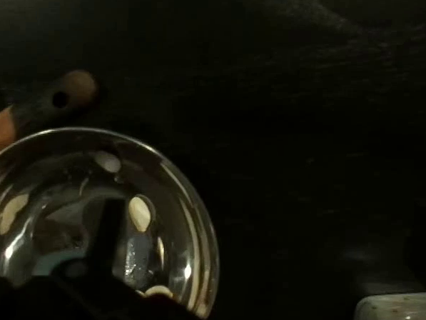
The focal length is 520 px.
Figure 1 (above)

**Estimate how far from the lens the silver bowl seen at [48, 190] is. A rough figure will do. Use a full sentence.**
The silver bowl seen at [48, 190] lies at roughly 25 cm from the camera.

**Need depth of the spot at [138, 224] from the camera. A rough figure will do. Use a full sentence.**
In camera coordinates, the spot at [138, 224] has a depth of 26 cm.

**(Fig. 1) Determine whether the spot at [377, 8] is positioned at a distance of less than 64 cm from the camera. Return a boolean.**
True

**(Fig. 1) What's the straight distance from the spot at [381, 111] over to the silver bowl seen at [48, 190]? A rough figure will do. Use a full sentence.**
The Euclidean distance from the spot at [381, 111] to the silver bowl seen at [48, 190] measures 17 cm.

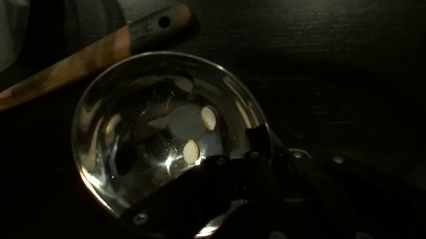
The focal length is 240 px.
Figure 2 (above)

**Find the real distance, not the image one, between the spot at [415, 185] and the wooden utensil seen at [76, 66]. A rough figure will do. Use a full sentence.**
distance from the spot at [415, 185] to the wooden utensil seen at [76, 66] is roughly 29 cm

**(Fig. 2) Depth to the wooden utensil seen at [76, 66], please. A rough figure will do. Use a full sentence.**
Along the camera's viewing axis, the wooden utensil seen at [76, 66] is 19 cm out.

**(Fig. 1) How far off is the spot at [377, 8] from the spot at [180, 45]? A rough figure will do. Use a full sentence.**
The Euclidean distance from the spot at [180, 45] to the spot at [377, 8] measures 10 cm.

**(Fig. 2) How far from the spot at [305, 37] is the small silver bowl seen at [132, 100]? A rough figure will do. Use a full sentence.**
The actual distance between the small silver bowl seen at [132, 100] and the spot at [305, 37] is close to 14 cm.

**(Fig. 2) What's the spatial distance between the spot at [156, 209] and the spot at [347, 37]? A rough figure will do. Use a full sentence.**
Going straight from the spot at [156, 209] to the spot at [347, 37] covers 18 cm.

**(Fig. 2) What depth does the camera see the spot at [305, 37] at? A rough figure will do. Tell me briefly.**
The depth at the spot at [305, 37] is 18 cm.

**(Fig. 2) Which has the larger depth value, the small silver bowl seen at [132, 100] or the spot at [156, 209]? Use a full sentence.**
Of the small silver bowl seen at [132, 100] and the spot at [156, 209], the camera is farther from the small silver bowl seen at [132, 100].

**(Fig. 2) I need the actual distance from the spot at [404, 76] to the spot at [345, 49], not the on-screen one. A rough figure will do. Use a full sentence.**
The actual distance between the spot at [404, 76] and the spot at [345, 49] is close to 5 cm.

